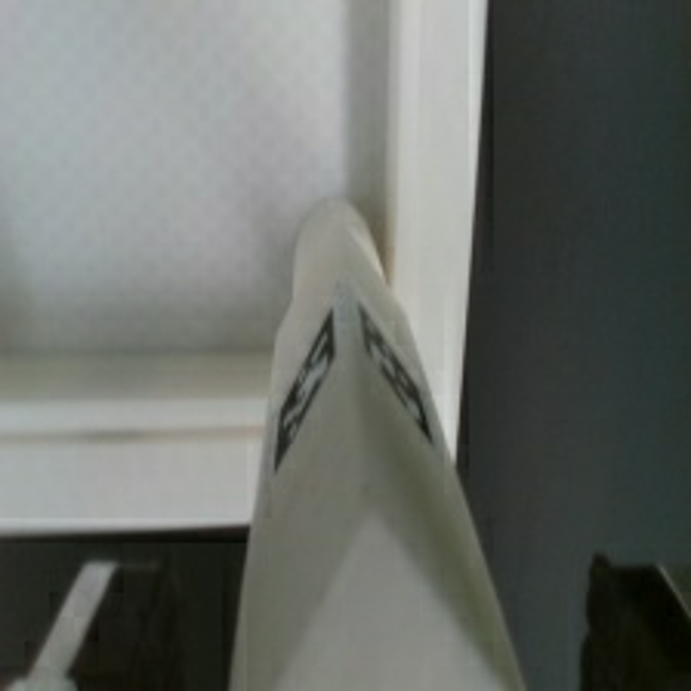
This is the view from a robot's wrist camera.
The scene depth at the point at 609,186 is 0.200 meters.
When the point at 10,427 and the point at 377,578 are compared by distance to the camera, the closer is the point at 377,578.
The estimated depth of the point at 60,482 from the camera is 0.170 meters.
